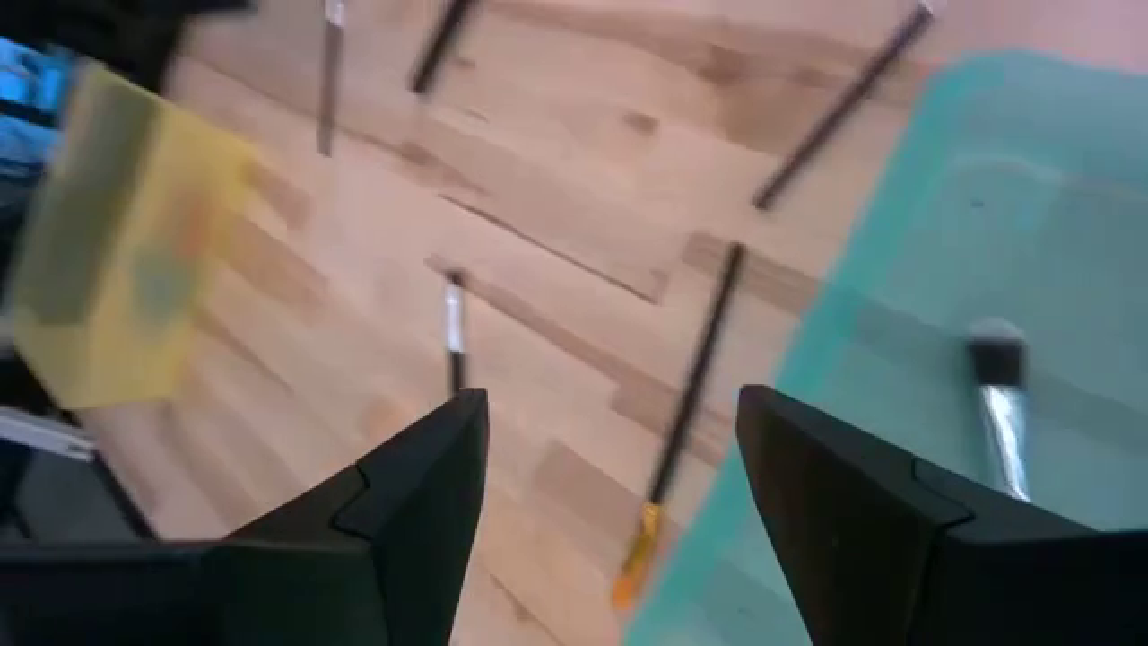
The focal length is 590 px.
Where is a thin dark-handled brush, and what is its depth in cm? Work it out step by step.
Pixel: (639, 558)
Edges: (622, 607), (744, 246)
Span in pixels = √((744 − 622)² + (607 − 246)²) = 381 px
Actual span ≈ 18.5 cm
Depth = focal length × actual span ÷ span in pixels = 590 × 18.5 ÷ 381 = 28.6 cm
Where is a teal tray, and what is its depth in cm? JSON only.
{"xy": [1001, 230], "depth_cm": 22.8}
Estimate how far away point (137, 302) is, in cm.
45.8
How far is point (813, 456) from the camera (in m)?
0.084
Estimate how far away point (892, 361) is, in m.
0.242
